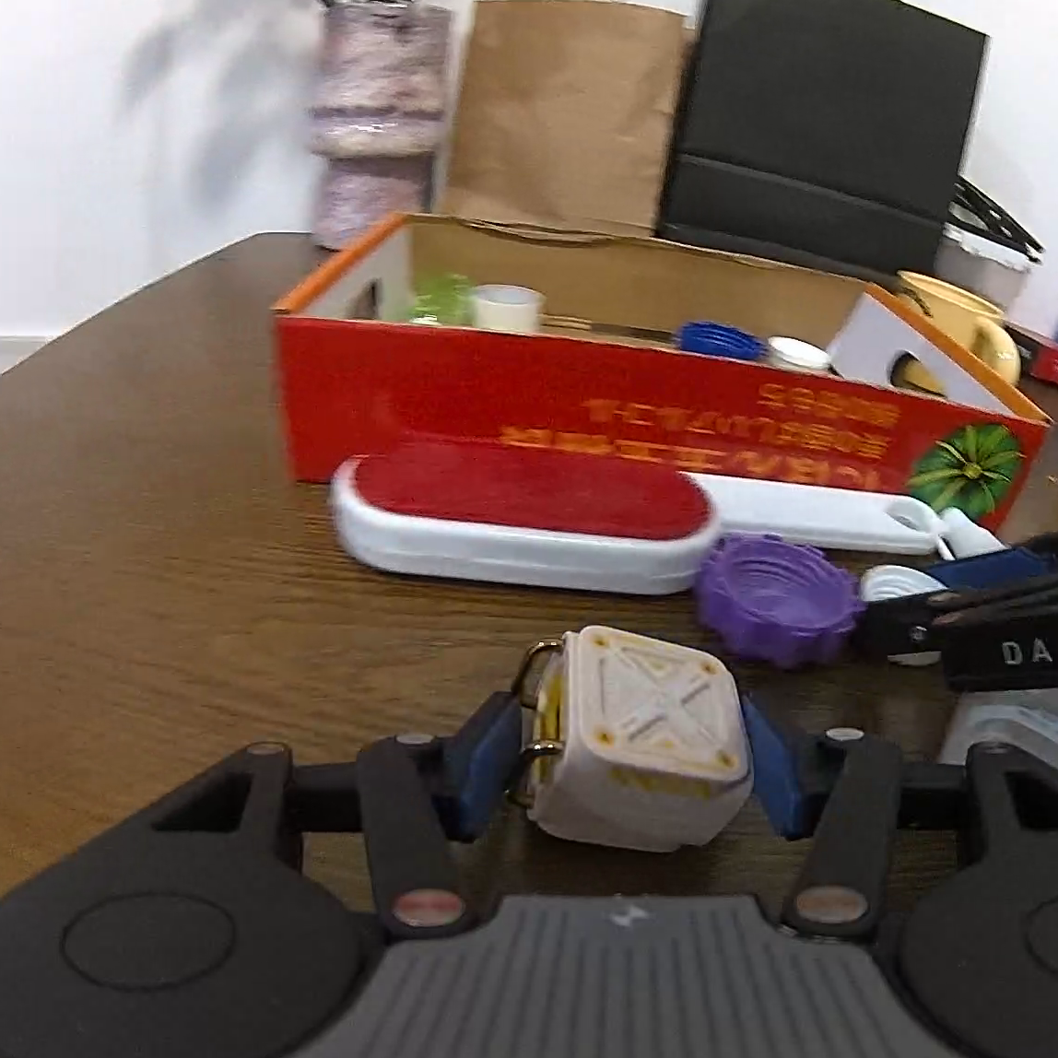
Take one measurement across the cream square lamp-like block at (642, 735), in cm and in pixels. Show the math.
Actual size ≈ 4.7 cm
Edges: (628, 849), (654, 639)
Apparent size = √((654 - 628)² + (849 - 639)²) = 212 px
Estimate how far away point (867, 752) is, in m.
0.10
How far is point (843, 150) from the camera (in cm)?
51.3
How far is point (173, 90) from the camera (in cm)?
53.7
